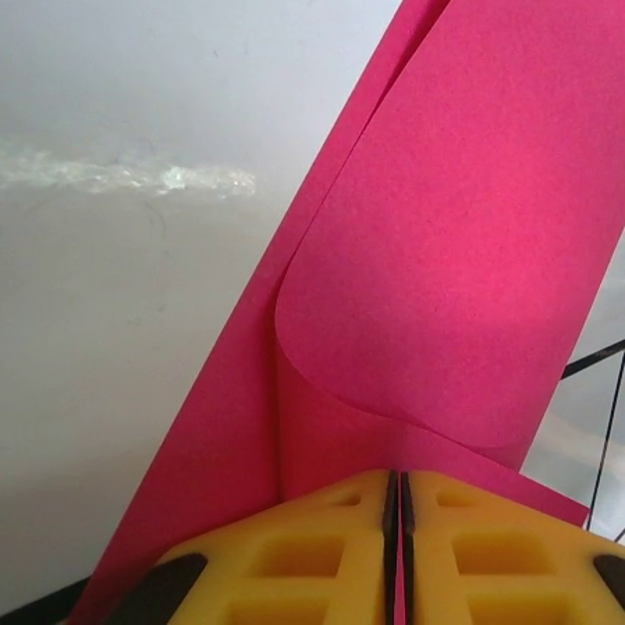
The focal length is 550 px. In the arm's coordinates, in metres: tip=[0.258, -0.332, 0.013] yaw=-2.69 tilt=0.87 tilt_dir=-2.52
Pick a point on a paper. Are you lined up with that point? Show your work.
Paper: at (492, 208)
Spot straight below the gripper: (377, 482)
Error right in the image: about 0.028 m
Error up in the image: about 0.046 m
Image right, in the arm's axes = (cos(yaw), sin(yaw)) = (cos(-2.69), sin(-2.69)) = (-0.900, -0.436)
Image up, in the arm's axes = (-sin(yaw), cos(yaw)) = (0.436, -0.900)
Move = error right * image right + error up * image up = 0.028 * (-0.900, -0.436) + 0.046 * (0.436, -0.900) = (-0.005, -0.054) m
Target = tip + move = (0.258, -0.332) + (-0.005, -0.054) = (0.253, -0.386) m
Length of the move = sqrt((-0.005)^2 + (-0.054)^2) = 0.054 m
Lined up (within 0.02 m)? 0.054 >= 0.02, so no
